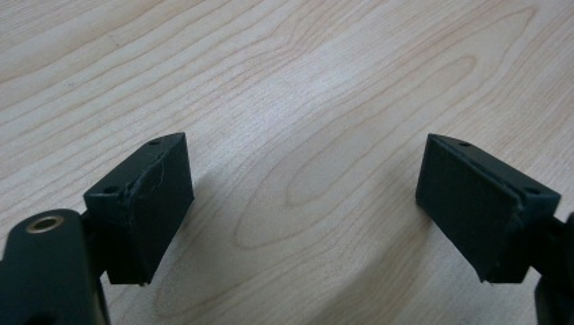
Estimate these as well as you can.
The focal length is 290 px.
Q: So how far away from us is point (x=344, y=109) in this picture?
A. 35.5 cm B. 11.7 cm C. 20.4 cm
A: B.
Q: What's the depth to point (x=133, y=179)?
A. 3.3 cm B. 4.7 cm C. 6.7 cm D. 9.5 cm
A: C.
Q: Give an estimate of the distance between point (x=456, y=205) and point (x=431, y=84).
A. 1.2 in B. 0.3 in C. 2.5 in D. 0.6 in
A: C.
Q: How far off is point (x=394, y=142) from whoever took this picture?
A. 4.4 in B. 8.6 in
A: A.
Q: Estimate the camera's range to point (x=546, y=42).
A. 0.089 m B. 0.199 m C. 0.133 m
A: C.
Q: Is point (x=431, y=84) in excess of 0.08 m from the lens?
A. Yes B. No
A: A.
